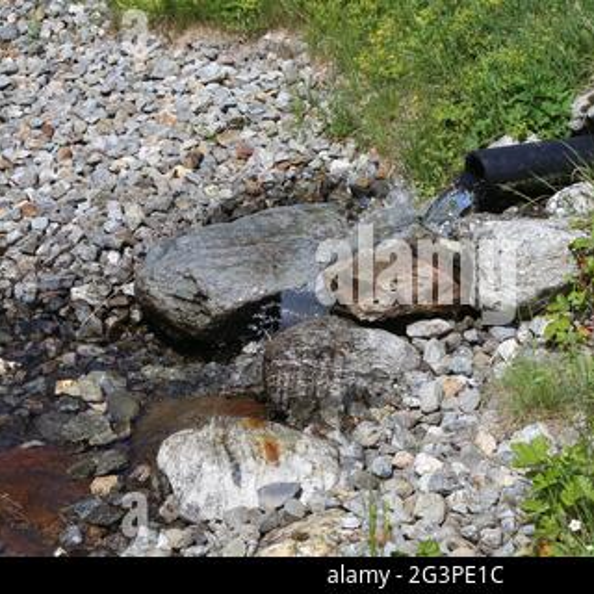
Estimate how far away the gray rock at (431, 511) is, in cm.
418.0
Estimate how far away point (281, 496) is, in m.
4.379
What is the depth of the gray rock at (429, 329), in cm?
541.4
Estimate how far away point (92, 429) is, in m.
5.301
